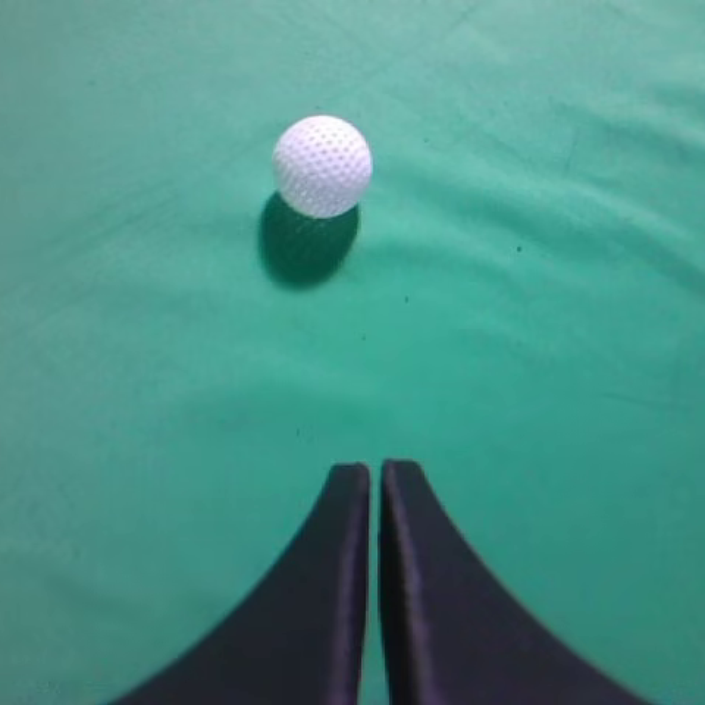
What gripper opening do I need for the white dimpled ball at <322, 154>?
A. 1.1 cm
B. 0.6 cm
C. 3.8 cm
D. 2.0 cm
C

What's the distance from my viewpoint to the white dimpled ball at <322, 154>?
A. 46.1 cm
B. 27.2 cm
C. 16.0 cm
B

